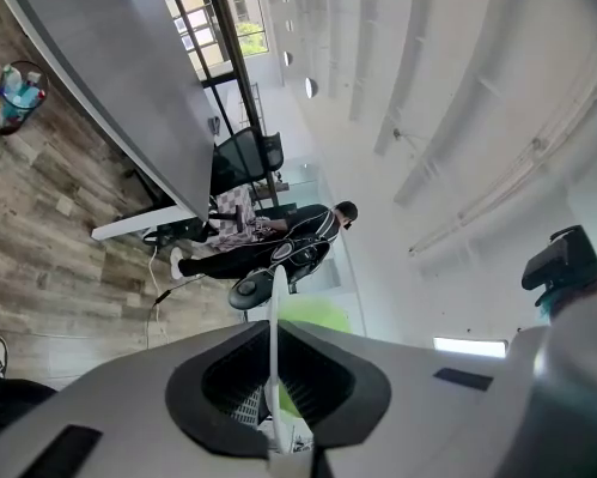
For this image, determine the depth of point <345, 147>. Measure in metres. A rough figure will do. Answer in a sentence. I'd estimate 4.0 m.
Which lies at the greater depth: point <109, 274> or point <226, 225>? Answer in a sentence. I think point <226, 225>.
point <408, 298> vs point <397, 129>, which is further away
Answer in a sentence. Point <408, 298> is deeper.
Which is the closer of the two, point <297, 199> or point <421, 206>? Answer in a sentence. Pretty sure it's point <421, 206>.
